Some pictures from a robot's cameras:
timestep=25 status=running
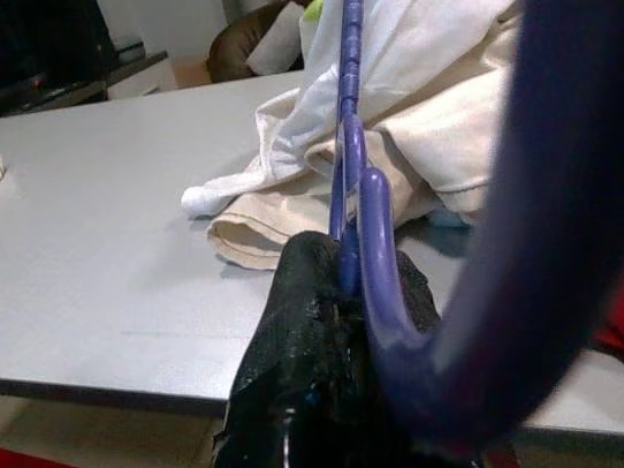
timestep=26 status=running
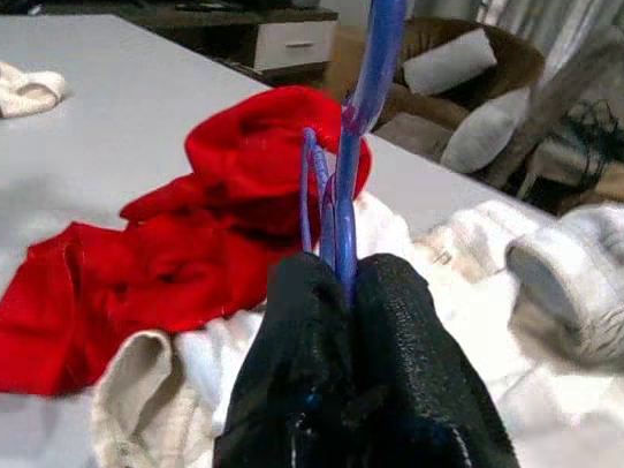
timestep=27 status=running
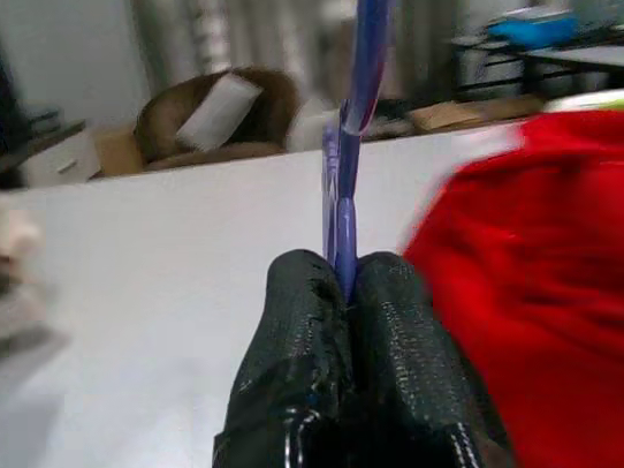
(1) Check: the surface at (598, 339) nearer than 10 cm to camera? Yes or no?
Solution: No.
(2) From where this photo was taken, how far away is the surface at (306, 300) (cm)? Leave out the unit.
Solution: 7.5
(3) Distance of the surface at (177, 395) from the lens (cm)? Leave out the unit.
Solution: 27.6
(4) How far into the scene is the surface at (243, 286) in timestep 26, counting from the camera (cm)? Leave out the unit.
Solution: 30.4
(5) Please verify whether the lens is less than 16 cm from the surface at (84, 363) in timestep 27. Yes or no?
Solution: No.
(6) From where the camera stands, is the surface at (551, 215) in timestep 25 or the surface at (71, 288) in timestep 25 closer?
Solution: surface at (551, 215) in timestep 25
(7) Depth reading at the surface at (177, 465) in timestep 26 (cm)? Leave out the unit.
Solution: 23.2
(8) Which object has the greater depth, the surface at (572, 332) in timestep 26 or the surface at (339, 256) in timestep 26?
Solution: surface at (572, 332) in timestep 26
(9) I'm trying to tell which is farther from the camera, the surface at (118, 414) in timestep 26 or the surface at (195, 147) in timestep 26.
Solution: surface at (195, 147) in timestep 26
